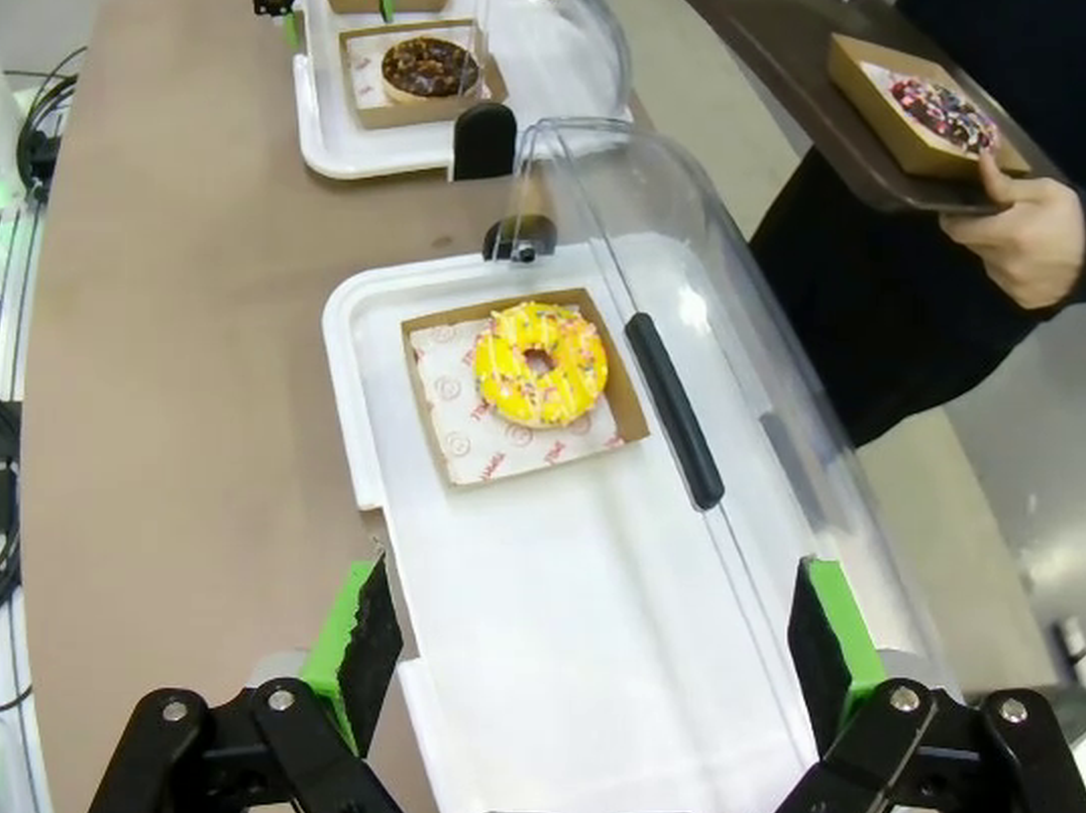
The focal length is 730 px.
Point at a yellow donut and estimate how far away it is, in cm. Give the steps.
Location: (529, 398)
Edges: (475, 365), (606, 365)
Size in the image = 606 - 475 = 131 px
Real size ≈ 9.1 cm
Depth = focal length * real size / size in the image = 730 * 9.1 / 131 = 50.7 cm
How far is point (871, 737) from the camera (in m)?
0.083
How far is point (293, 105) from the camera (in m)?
0.635
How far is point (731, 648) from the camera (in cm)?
45.3
